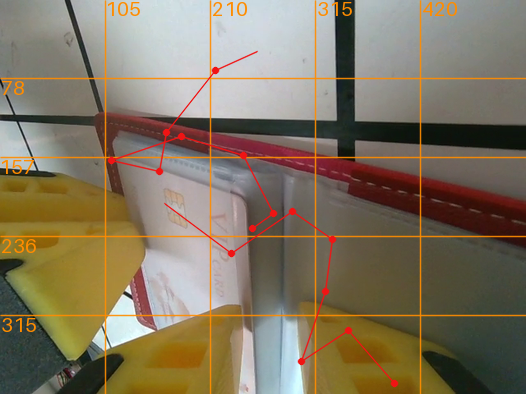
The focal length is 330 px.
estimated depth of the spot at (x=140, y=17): 91 mm.
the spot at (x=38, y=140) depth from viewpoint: 177 mm.
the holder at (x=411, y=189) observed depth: 60 mm.
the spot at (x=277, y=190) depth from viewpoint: 76 mm.
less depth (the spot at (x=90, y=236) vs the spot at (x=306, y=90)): The spot at (x=306, y=90).
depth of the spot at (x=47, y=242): 96 mm.
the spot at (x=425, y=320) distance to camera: 68 mm.
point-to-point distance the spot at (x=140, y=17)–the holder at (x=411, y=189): 85 mm.
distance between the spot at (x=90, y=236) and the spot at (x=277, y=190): 61 mm.
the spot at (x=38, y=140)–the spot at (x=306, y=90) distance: 172 mm.
